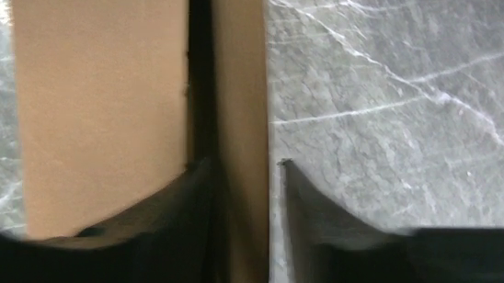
- Lateral offset direction of the box at (109, 120) relative to the TCP: left or right?
- Looks like left.
